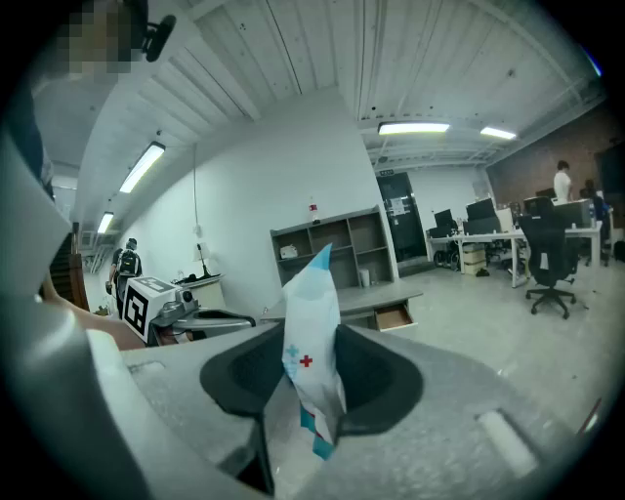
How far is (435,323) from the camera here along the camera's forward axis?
127.4 cm

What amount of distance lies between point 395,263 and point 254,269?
1.270 metres

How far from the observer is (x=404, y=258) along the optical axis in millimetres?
3536

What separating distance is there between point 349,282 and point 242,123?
84.05 inches

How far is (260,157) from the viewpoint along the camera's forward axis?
1287mm

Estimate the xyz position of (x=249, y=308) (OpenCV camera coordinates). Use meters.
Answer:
(-0.658, 0.566, 1.338)

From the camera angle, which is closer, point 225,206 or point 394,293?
point 394,293

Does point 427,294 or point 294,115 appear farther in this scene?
point 427,294

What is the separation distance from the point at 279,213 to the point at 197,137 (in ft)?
5.858

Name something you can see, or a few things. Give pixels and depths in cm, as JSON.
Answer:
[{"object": "packet", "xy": [313, 376], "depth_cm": 8.5}]

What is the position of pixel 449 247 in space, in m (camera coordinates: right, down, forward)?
(3.430, -0.098, 2.985)

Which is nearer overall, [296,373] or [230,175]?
[296,373]

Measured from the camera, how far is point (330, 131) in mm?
1178

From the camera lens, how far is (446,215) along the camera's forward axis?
2533mm

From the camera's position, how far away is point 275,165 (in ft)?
4.145

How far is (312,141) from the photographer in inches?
47.40

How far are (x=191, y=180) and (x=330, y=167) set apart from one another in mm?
1738

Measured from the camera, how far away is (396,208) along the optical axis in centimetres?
355.8
